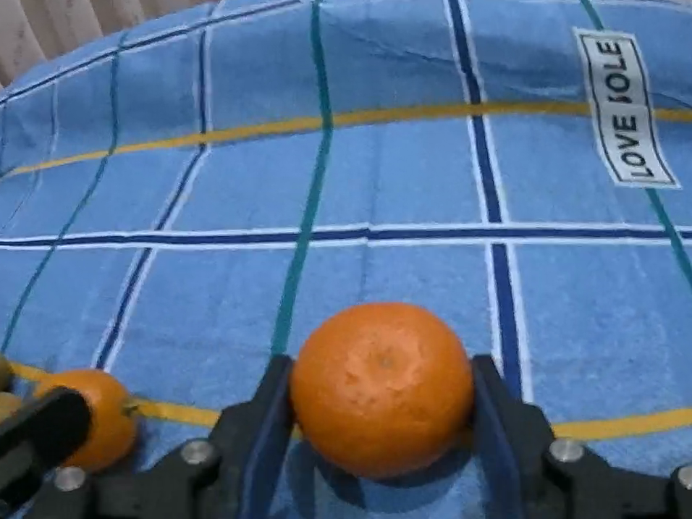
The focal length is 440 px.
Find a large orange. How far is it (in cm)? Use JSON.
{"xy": [383, 389], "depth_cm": 9.6}
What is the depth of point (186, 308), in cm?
16.2
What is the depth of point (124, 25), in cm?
87.0
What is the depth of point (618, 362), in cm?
12.3
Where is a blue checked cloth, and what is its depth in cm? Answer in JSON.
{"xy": [392, 166], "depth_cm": 19.9}
